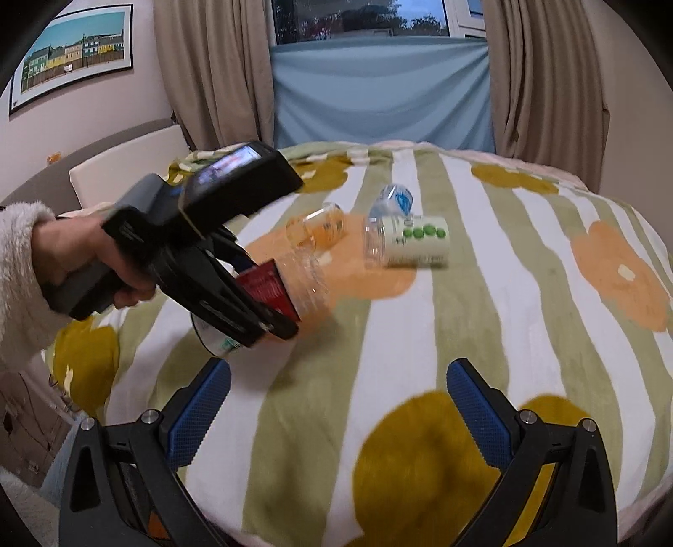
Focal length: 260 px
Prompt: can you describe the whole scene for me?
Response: it's a bedroom with a bed covered in a green and white striped bedspread with big orange and mustard flowers. a hand on the left holds a black gripper over a few see-through containers lying on the bed. behind it there's a window partly covered by blue fabric, with beige curtains on both sides and a framed picture on the left wall.

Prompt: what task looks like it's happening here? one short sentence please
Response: someone is using a hand-held gripper to grab a clear container with a red label off a bed.

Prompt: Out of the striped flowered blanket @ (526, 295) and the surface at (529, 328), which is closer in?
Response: surface at (529, 328)

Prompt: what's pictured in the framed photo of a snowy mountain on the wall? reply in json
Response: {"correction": "the framed picture doesn't show a snowy mountain", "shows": "a row of colorful buildings under a blue-green sky"}

